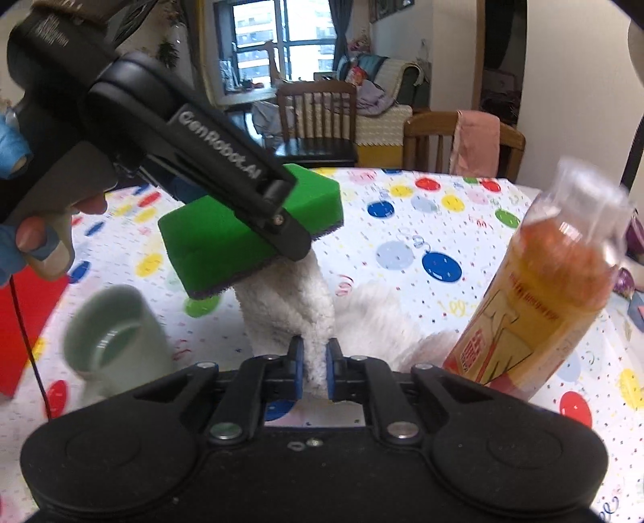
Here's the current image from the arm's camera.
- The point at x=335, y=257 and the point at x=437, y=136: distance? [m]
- 0.765 m
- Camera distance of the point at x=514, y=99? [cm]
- 229.6 cm
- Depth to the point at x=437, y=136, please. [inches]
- 33.2 in
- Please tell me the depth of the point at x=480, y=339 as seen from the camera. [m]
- 0.152 m
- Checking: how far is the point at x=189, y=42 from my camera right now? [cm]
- 316.6 cm
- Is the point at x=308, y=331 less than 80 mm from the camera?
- No
